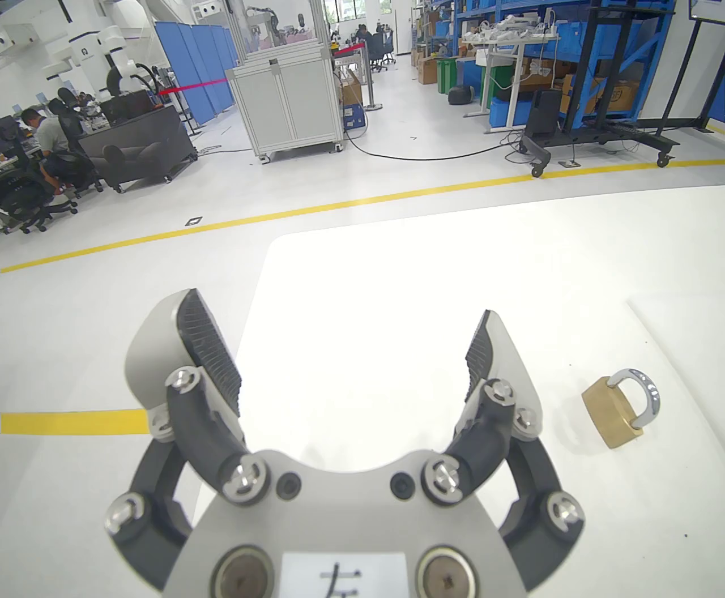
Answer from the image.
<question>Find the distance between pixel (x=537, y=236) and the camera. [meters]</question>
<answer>0.4m</answer>
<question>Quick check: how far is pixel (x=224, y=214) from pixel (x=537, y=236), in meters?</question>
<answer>2.4m</answer>
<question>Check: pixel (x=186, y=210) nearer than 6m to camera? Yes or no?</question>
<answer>Yes</answer>
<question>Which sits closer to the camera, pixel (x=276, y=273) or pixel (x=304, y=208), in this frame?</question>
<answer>Pixel (x=276, y=273)</answer>
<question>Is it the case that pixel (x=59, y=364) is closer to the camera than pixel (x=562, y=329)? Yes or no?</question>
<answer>No</answer>
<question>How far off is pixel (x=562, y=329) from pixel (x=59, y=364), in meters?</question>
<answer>2.1m</answer>
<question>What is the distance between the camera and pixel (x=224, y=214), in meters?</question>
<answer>2.2m</answer>
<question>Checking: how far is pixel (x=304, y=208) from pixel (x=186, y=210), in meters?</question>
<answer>1.2m</answer>
